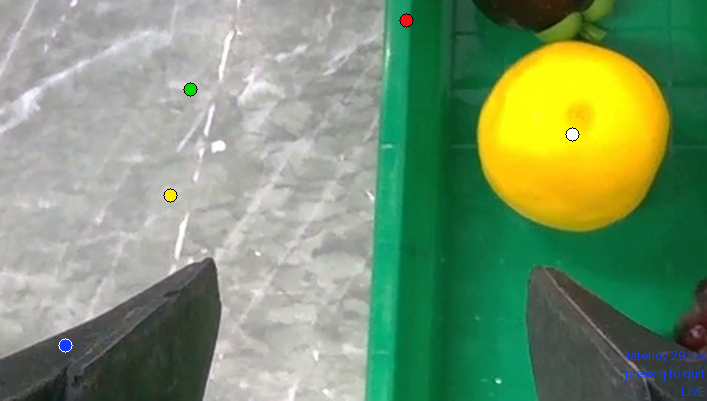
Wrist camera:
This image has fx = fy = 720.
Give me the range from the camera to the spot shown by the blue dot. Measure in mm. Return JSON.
{"estimate_mm": 101}
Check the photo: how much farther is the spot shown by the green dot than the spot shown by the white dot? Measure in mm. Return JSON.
{"estimate_mm": 126}
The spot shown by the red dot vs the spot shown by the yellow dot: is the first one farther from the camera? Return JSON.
{"estimate": false}
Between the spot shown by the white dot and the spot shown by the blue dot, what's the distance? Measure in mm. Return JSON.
{"estimate_mm": 205}
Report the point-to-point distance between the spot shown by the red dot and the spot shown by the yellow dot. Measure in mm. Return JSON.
{"estimate_mm": 162}
